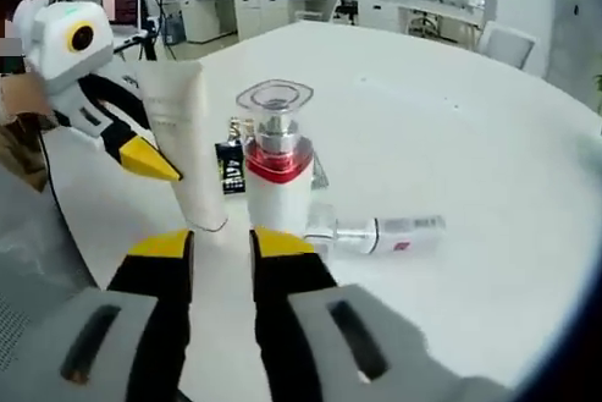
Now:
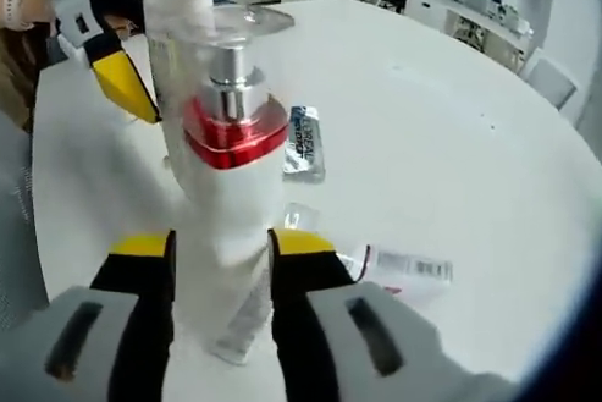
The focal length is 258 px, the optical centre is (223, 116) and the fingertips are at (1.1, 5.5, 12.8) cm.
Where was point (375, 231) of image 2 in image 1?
[377, 206]
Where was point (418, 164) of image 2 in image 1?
[398, 152]
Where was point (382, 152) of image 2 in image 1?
[368, 151]
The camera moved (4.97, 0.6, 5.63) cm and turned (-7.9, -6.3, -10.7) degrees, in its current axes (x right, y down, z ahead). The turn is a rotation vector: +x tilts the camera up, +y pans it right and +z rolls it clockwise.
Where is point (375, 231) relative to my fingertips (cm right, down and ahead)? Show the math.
In image 1: (377, 206)
Lens distortion: too large to triangulate
Depth ~ 17.4 cm
Right of the camera ~ 12.8 cm
Down from the camera ~ 9.7 cm
From the fingertips = (right, down, depth) - fingertips = (12.8, 9.7, 17.4) - (1.1, 5.5, 12.8) = (11.7, 4.2, 4.6) cm
Between the fingers? no
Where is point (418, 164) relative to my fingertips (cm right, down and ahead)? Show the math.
In image 1: (398, 152)
Lens distortion: too large to triangulate
Depth ~ 22.4 cm
Right of the camera ~ 21.8 cm
Down from the camera ~ 5.4 cm
From the fingertips = (right, down, depth) - fingertips = (21.8, 5.4, 22.4) - (1.1, 5.5, 12.8) = (20.7, -0.1, 9.6) cm
Between the fingers? no
